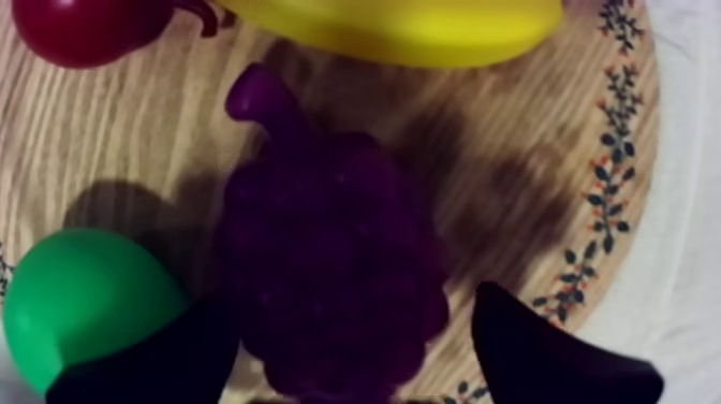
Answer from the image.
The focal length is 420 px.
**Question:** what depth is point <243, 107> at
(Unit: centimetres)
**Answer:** 9.5cm

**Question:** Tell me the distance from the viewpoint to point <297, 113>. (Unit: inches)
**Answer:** 4.0in

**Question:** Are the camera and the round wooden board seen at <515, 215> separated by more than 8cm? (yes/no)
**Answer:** yes

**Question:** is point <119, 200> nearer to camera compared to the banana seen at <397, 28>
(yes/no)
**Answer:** no

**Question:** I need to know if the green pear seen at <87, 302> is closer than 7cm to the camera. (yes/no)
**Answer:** no

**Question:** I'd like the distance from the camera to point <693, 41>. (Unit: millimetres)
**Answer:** 136mm

